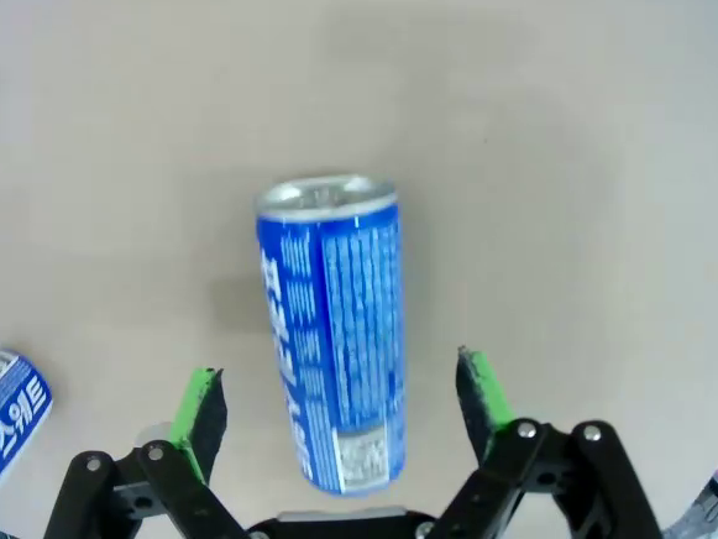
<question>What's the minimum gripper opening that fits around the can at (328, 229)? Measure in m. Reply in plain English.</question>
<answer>The can at (328, 229): about 0.050 meters.</answer>
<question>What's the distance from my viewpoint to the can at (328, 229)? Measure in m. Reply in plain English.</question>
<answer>The depth is 0.140 meters.</answer>
